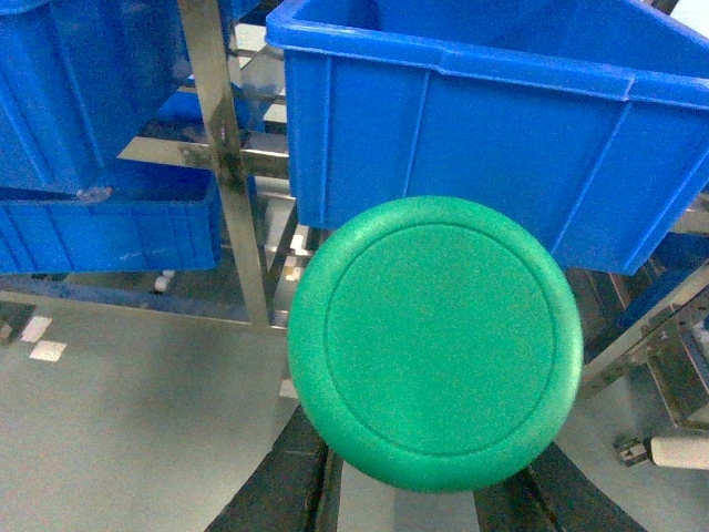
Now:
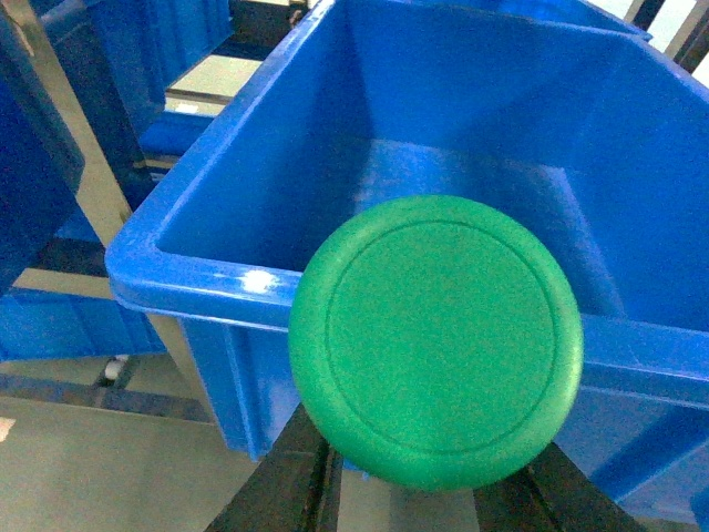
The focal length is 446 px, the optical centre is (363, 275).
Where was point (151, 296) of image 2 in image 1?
[293, 36]
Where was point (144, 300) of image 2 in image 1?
[288, 40]
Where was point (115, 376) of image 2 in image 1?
[163, 288]
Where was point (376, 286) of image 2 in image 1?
moved
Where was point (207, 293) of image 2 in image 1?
[326, 32]
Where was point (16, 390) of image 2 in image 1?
[81, 295]
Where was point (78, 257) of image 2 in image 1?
[171, 131]
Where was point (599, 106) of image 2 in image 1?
[571, 38]
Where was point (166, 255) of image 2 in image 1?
[299, 20]
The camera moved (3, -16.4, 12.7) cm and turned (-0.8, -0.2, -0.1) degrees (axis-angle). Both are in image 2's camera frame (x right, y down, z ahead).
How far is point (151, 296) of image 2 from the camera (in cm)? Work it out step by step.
Match in image 1: (293, 36)
Lens distortion: small
With the camera's turn undone = (293, 36) rotated by (0.8, 0.2, 0.1) degrees = (294, 28)
Disparity in y = 28 - 296 = -268 px
Pixels from centre = 28 - 275 = -247 px
Depth = (focal length * move down - pixels from centre * move ahead) / disparity = (446 * (-16.4) - (-247) * 12.7) / (-268) = (-7314.4 - (-3136.9)) / (-268) = -4177.5 / (-268) = 15.6 cm
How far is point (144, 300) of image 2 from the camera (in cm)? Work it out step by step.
Match in image 1: (288, 40)
Lens distortion: small
With the camera's turn undone = (288, 40) rotated by (0.8, 0.2, 0.1) degrees = (289, 32)
Disparity in y = 32 - 300 = -268 px
Pixels from centre = 32 - 275 = -243 px
Depth = (focal length * move down - pixels from centre * move ahead) / disparity = (446 * (-16.4) - (-243) * 12.7) / (-268) = (-7314.4 - (-3086.1)) / (-268) = -4228.3 / (-268) = 15.8 cm
